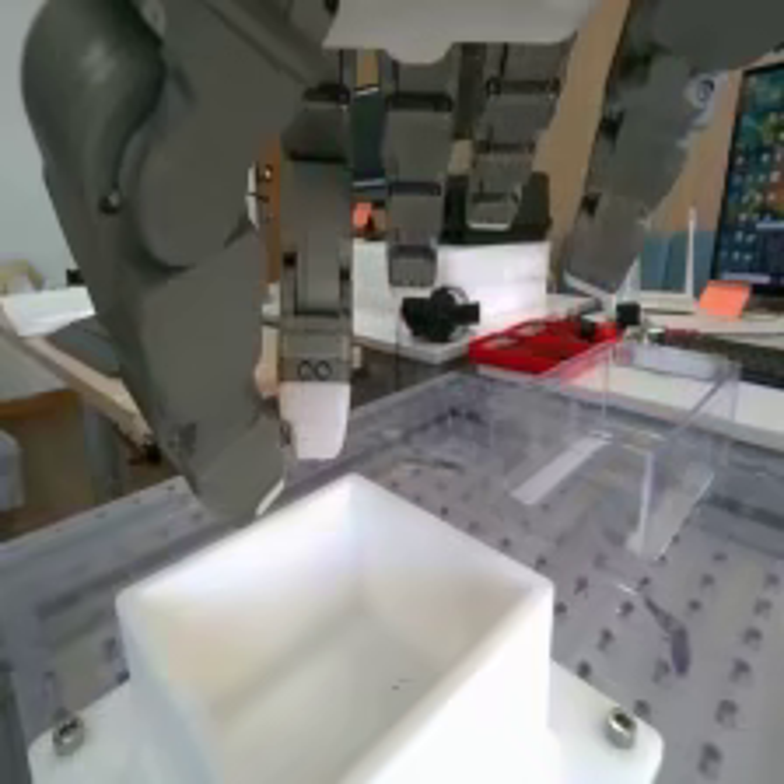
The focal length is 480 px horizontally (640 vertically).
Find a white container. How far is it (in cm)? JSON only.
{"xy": [348, 631], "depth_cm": 21.2}
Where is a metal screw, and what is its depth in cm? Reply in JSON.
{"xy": [617, 729], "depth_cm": 17.6}
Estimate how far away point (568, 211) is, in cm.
293.3
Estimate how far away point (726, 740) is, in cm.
18.7
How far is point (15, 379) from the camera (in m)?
2.994
